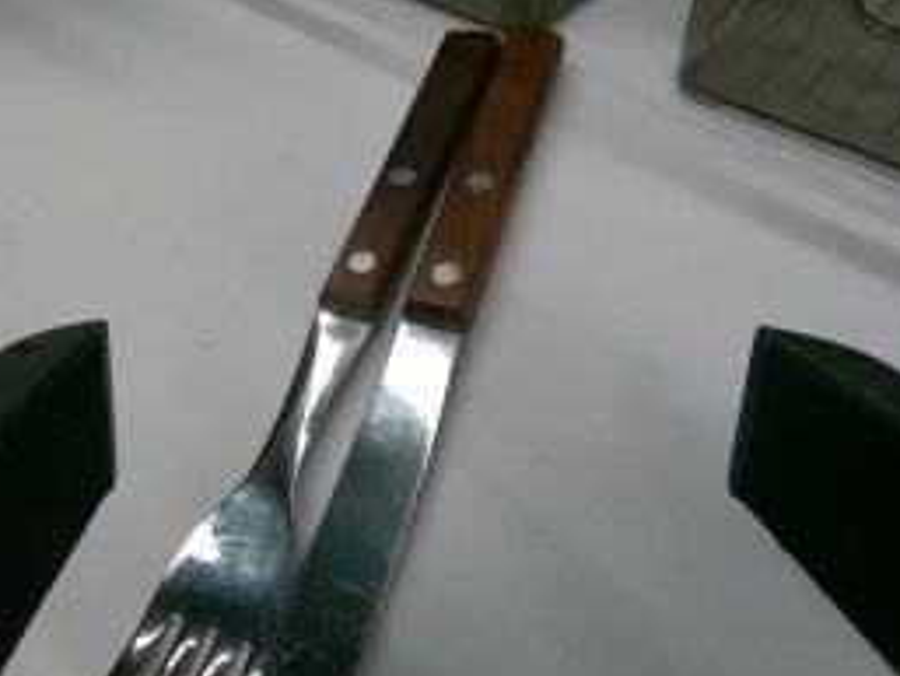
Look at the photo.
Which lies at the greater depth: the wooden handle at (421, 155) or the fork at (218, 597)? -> wooden handle
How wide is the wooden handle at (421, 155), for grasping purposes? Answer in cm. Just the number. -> 1.4
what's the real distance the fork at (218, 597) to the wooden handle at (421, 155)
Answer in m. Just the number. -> 0.105
